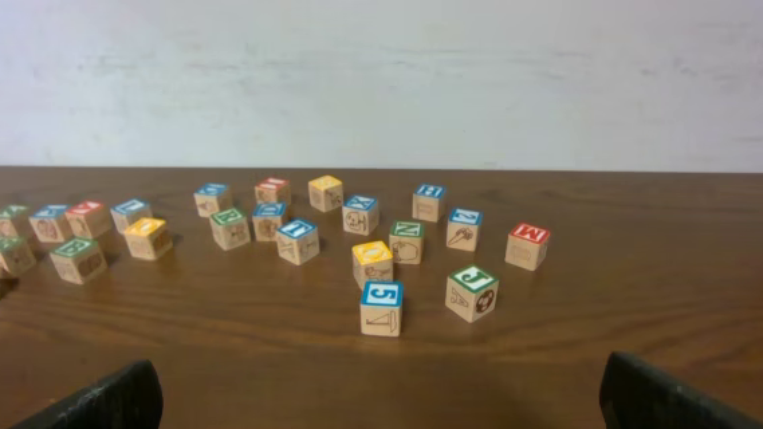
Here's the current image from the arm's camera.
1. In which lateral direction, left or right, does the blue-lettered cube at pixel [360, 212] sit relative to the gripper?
left
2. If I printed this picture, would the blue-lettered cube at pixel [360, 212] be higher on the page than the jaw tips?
yes
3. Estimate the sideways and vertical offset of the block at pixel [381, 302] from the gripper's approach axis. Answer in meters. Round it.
0.01 meters right, then 0.11 meters down
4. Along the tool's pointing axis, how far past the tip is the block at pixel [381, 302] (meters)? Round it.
approximately 0.21 meters
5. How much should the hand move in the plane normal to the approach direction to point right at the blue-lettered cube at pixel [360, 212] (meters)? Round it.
0.02 meters left, then 0.09 meters down
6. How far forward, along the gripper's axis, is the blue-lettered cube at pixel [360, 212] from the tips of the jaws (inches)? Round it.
approximately 14 inches
